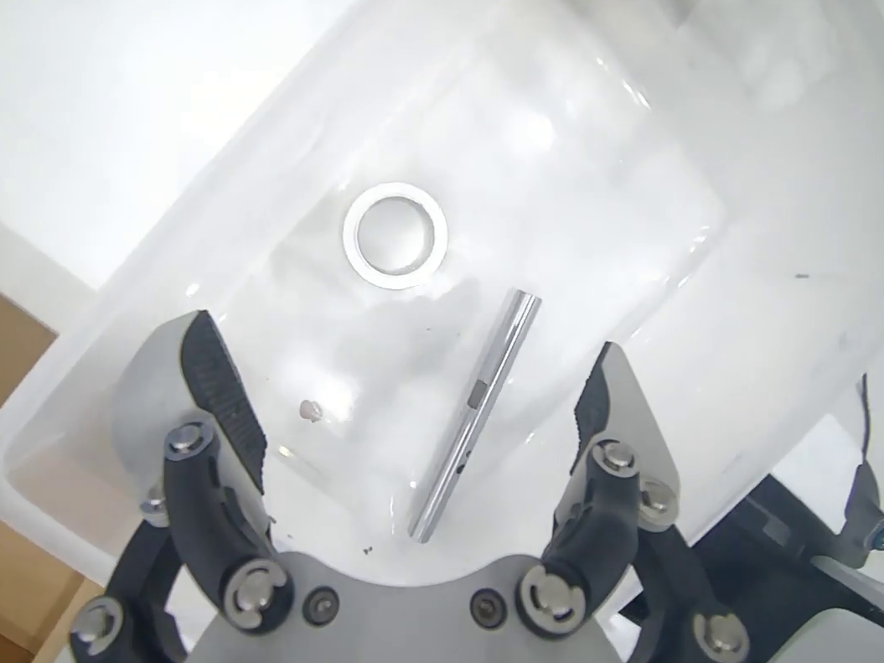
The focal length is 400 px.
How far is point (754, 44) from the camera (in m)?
0.194
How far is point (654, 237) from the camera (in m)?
0.215
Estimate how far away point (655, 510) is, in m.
0.081
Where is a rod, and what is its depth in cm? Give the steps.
Location: (474, 411)
Endpoints: (416, 540), (528, 292)
Size in pixels = sqrt((528 - 416)^2 + (540 - 292)^2) = 272 px
Real size: about 15.7 cm
Depth = focal length * real size / size in pixels = 400 * 15.7 / 272 = 23.1 cm
